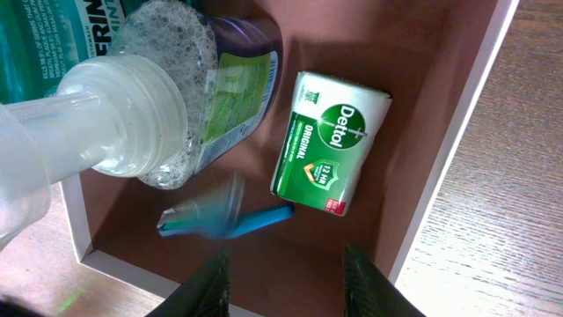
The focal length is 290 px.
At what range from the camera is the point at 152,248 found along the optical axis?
0.703 ft

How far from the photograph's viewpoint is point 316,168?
185 millimetres

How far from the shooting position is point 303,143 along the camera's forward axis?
7.13 inches

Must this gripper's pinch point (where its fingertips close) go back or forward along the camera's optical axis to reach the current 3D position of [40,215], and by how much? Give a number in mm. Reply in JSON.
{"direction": "back", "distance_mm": 24}

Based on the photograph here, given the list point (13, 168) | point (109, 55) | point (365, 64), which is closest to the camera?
point (13, 168)

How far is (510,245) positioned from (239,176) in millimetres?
201

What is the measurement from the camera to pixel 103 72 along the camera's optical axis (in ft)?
0.291

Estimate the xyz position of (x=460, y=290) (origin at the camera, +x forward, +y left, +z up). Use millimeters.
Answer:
(218, -140, -102)

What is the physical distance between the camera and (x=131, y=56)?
9.9 cm

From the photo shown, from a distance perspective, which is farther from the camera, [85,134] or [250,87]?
[250,87]

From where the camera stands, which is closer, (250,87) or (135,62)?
(135,62)

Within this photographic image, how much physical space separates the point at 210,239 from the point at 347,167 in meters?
0.127

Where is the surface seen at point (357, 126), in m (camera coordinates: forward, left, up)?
(0.169, -0.047, 0.018)

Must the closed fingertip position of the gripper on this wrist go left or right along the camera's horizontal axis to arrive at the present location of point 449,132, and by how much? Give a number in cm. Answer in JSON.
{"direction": "right", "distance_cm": 6.1}

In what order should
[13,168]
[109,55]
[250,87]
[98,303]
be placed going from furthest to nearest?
[98,303], [250,87], [109,55], [13,168]

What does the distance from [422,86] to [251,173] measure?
0.451 feet

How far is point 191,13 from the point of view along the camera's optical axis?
0.344ft

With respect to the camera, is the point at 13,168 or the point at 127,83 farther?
the point at 127,83

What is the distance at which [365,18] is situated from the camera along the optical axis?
17.1cm

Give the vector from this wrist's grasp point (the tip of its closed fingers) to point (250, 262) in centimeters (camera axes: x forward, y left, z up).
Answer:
(12.0, 2.1, -4.5)

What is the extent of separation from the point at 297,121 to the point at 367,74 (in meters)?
0.054

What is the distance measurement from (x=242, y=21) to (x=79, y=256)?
18.6cm

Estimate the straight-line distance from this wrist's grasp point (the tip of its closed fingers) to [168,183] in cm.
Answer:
6.5

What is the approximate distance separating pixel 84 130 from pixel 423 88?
17.5 cm

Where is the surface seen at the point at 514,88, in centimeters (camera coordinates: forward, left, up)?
(16.3, -13.5, 4.0)

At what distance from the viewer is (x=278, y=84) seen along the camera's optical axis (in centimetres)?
19.4

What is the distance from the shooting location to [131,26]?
107 millimetres
